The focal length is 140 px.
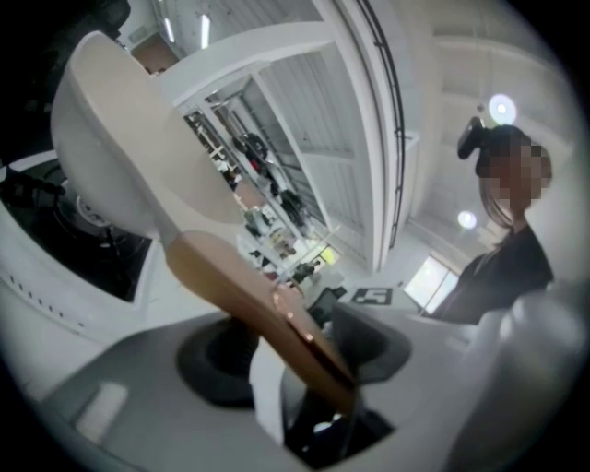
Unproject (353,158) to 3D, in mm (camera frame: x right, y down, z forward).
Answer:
(780, -1069, 1662)

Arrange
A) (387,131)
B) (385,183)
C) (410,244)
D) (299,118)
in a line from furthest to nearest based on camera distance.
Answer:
(410,244) > (299,118) > (385,183) > (387,131)

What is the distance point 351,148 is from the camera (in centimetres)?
174.1

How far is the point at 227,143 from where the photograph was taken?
76.2cm

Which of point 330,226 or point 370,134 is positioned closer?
point 370,134

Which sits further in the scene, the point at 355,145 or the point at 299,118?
the point at 299,118

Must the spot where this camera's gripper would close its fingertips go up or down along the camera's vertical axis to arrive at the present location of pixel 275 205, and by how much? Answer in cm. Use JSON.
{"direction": "up", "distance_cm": 33.4}

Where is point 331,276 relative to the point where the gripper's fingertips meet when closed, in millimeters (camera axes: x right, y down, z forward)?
(1114, 1217, 4141)

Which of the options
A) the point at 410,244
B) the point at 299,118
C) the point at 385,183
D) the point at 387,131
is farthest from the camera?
the point at 410,244

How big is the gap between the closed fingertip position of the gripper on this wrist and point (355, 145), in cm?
182.6

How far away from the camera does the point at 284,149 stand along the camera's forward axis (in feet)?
3.994

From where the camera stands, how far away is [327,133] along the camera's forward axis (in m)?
1.849

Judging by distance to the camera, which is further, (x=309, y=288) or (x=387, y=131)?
(x=309, y=288)

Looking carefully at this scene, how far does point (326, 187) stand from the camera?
3.252 m

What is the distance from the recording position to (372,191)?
1.710 m

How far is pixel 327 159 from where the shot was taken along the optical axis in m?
2.064

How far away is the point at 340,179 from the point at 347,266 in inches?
127.09

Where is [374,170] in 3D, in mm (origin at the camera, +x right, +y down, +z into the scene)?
(981, -830, 1500)

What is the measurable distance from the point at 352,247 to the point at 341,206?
206.6 cm

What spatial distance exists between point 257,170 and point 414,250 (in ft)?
17.576

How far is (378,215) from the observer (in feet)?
7.021

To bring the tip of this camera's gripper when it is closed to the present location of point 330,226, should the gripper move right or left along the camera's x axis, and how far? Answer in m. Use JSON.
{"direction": "right", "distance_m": 0.445}

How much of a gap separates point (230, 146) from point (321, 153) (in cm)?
181.7

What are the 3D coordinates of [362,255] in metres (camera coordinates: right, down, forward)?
(2.306, 0.677, 4.508)

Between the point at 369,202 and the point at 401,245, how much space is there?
3566 mm

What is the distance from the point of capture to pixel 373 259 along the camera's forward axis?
3236 millimetres

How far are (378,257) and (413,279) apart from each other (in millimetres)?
1714
